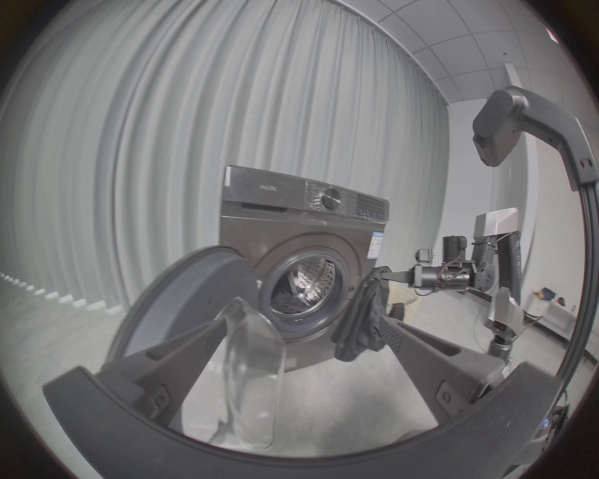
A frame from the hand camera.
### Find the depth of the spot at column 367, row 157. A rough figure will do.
114 cm

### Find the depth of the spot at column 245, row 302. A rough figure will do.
30 cm

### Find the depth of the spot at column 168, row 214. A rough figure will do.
72 cm

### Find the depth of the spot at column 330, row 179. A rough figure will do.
107 cm

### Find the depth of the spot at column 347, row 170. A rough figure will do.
110 cm

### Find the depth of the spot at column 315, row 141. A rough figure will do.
96 cm

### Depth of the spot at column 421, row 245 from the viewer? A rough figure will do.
185 cm

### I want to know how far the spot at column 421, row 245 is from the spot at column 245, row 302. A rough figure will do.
233 cm

